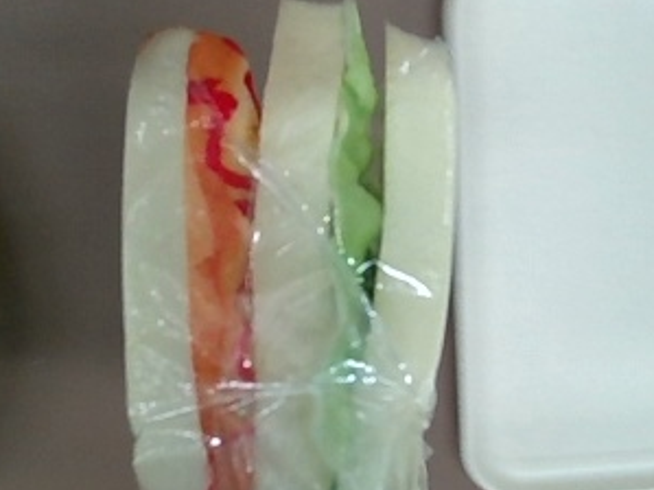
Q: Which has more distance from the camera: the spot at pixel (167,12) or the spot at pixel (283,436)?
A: the spot at pixel (167,12)
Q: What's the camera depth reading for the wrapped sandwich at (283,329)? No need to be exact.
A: about 12 cm
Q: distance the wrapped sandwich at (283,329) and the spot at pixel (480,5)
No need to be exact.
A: about 23 cm
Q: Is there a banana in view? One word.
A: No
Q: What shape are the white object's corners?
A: Rounded
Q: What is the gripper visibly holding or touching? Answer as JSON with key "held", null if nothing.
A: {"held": null}
